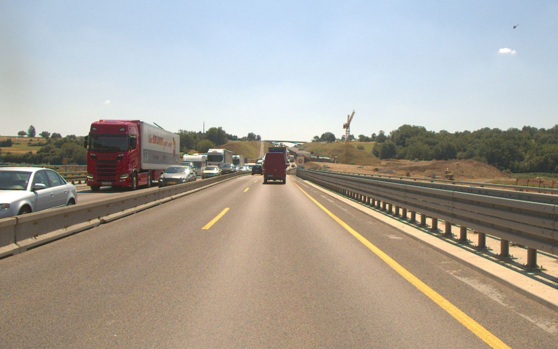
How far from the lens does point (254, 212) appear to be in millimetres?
18314

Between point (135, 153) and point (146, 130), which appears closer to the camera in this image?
point (135, 153)

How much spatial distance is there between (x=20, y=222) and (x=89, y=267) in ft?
6.89

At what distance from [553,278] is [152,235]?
8.03m

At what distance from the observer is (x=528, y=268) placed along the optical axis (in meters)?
8.15

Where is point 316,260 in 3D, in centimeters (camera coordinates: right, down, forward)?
(63, 139, 921)

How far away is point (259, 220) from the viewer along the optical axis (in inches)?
621

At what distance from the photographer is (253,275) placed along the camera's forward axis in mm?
7837

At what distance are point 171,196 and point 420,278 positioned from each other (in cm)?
1724

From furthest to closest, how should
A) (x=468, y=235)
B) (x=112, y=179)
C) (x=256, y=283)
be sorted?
(x=112, y=179)
(x=468, y=235)
(x=256, y=283)

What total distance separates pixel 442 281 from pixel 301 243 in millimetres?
3976

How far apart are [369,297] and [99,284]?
136 inches

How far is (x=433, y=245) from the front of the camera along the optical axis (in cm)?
1078

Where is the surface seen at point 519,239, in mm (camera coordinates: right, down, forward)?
(3642, 940, 8139)

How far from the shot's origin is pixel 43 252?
9572mm

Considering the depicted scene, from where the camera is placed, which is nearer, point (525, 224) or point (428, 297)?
point (428, 297)

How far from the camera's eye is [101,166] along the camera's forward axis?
102ft

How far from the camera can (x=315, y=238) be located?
39.0 ft

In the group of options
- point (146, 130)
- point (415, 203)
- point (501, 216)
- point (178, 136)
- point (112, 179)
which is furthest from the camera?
point (178, 136)

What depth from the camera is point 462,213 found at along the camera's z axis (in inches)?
415

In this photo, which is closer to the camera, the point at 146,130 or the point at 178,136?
the point at 146,130

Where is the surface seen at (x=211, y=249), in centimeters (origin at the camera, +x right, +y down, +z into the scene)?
(-125, 133, 1007)

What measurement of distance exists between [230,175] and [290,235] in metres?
45.7
